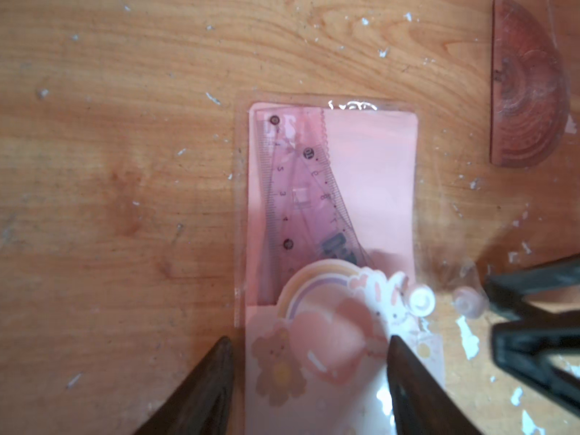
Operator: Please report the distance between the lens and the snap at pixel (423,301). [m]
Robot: Looks like 0.099 meters.
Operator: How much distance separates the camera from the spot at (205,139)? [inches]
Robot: It's 4.2 inches away.
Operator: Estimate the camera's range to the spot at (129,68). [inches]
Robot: Estimated at 4.1 inches.
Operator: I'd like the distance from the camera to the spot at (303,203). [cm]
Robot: Close to 11.0 centimeters.
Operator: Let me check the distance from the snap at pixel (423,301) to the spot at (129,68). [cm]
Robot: Roughly 15.2 centimeters.
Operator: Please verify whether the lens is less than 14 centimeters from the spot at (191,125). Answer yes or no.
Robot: Yes
